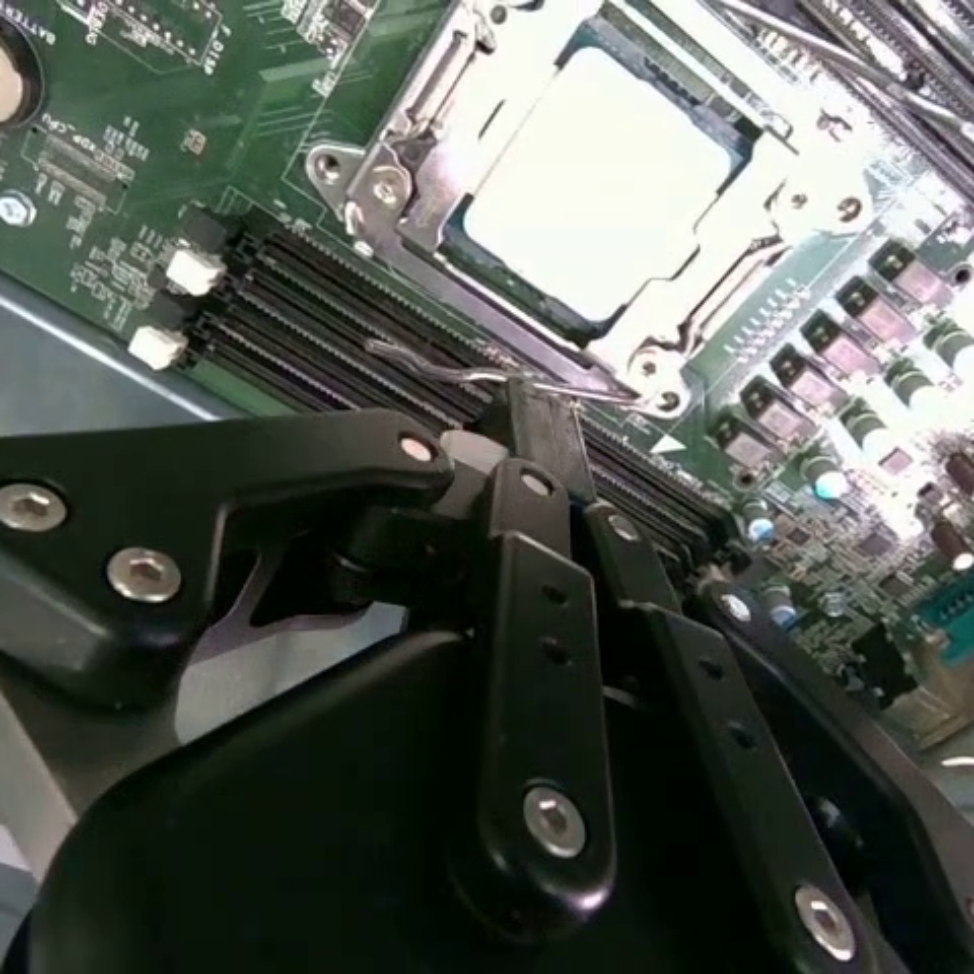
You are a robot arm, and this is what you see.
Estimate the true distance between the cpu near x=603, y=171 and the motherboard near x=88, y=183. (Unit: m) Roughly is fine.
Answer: Around 0.11 metres, point to point.
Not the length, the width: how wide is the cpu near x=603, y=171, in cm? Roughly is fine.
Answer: Close to 4 centimetres.
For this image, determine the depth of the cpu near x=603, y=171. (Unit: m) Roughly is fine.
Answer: It's about 0.16 metres away.
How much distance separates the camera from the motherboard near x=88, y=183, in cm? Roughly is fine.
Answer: 17 centimetres.
